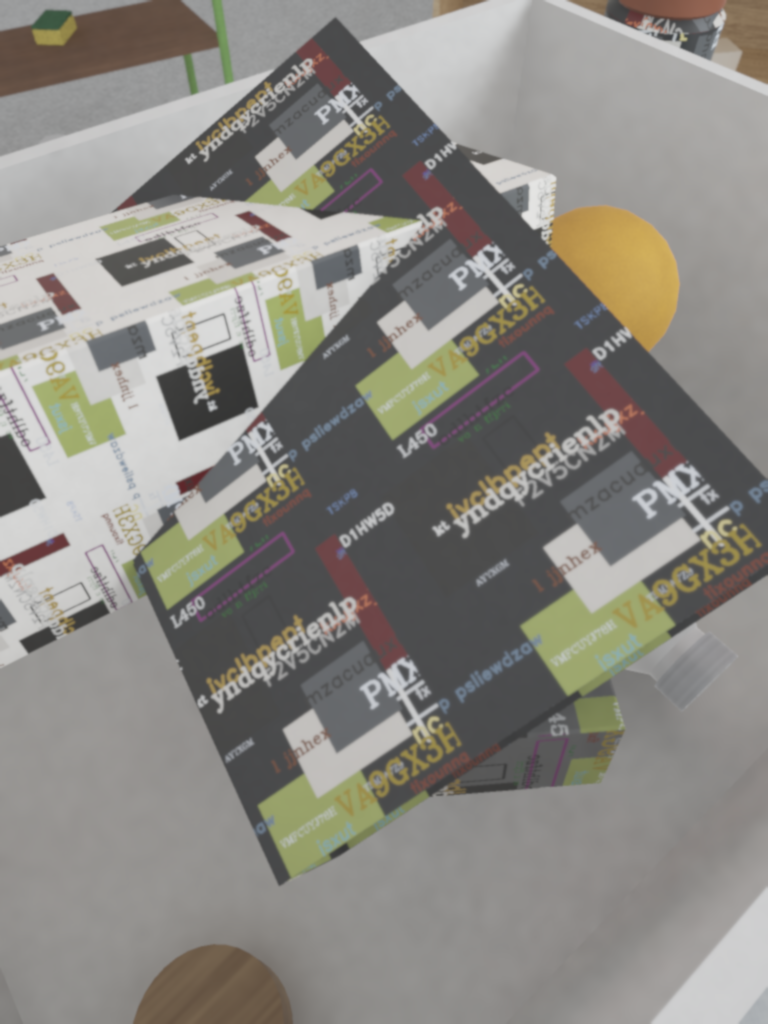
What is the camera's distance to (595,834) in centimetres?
27.4

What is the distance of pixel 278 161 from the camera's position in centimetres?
19.9

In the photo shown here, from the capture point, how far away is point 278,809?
0.507ft

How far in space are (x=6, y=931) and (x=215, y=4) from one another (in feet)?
5.398

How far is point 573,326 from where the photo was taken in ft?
0.517

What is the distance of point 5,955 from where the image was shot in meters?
0.250

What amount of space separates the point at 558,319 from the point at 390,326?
0.040 metres

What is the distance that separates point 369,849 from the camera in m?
0.271

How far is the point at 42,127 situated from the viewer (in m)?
1.896

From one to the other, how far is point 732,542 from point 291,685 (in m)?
0.096

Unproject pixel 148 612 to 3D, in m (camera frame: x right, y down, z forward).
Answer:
(-0.108, 0.046, 0.329)

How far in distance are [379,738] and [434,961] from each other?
148mm

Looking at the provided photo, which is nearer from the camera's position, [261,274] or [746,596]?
[261,274]

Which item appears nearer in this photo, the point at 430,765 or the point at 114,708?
the point at 430,765

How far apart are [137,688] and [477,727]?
0.681ft

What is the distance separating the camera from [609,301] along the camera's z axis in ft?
0.748

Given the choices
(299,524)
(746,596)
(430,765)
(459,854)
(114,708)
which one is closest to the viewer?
(430,765)

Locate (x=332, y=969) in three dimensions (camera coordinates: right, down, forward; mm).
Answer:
(-18, 158, 248)

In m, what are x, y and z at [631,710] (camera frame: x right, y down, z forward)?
(0.104, 0.084, 0.303)

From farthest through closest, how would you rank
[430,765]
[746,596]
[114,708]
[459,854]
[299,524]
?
[746,596], [114,708], [459,854], [299,524], [430,765]

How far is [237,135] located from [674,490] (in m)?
0.157

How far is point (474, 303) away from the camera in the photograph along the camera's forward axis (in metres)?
0.167

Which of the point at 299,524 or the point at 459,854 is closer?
the point at 299,524
